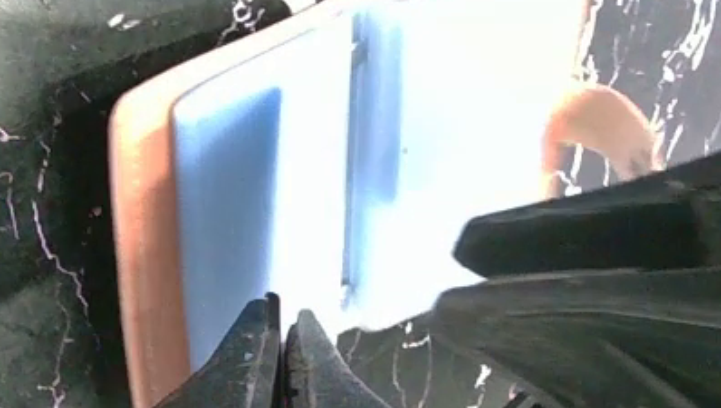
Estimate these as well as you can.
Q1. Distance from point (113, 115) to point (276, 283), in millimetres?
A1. Best guess: 63 mm.

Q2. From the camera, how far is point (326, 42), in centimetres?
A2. Around 18 cm.

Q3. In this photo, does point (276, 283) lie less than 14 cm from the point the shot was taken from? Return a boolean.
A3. False

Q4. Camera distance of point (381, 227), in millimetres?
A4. Depth: 213 mm.

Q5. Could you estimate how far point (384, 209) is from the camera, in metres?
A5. That's 0.21 m.

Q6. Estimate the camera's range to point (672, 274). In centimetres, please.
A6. It's roughly 14 cm from the lens.

